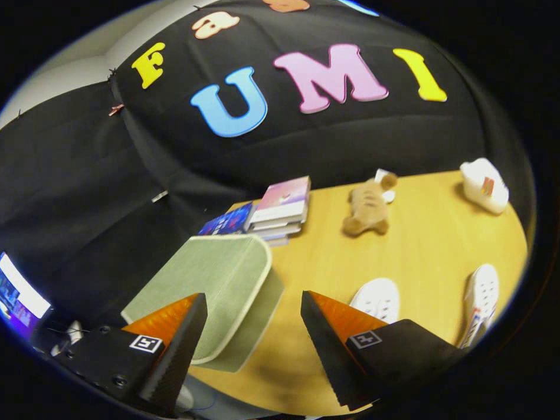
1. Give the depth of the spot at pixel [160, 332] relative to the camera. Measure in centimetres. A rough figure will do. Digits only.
7
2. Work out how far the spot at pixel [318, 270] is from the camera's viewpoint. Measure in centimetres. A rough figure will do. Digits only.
42
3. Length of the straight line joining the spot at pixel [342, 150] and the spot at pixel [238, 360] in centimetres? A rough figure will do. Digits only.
80
